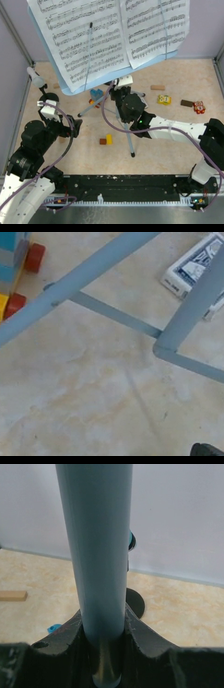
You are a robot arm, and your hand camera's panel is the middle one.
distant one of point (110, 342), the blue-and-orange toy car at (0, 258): point (110, 342)
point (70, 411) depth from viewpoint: 41 centimeters
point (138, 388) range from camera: 44 centimeters
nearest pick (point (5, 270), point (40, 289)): point (5, 270)
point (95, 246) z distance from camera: 51 centimeters
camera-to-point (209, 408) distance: 45 centimeters
